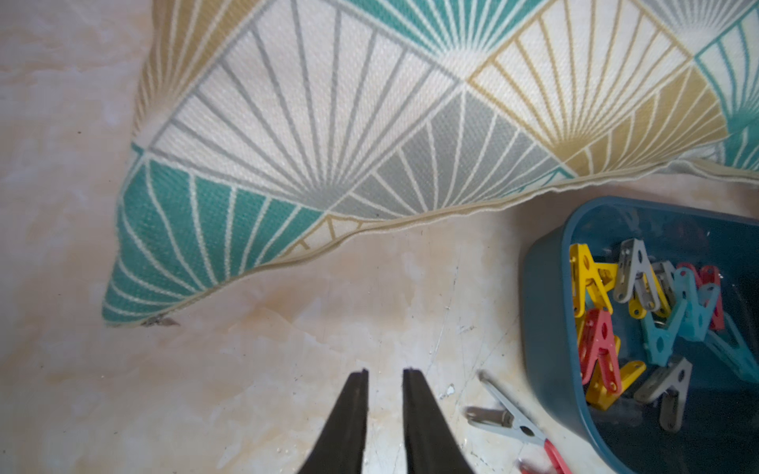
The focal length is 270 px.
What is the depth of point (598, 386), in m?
0.210
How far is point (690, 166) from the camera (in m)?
0.184
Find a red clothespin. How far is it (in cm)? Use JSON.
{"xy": [597, 344], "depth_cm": 20.2}
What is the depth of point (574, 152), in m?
0.136
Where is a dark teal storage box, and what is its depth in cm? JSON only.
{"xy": [684, 234], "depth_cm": 21.8}
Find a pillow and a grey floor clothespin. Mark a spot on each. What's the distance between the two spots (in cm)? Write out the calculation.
Pillow: pixel (328, 119), depth ≈ 10.2 cm
Grey floor clothespin: pixel (633, 257), depth ≈ 22.5 cm
Gap in the image plane ≈ 24.1 cm
Depth gap = 22.5 − 10.2 = 12.3 cm
Total distance = √(gap in the image plane² + depth gap²) = √(24.1² + 12.3²) = 27.1 cm
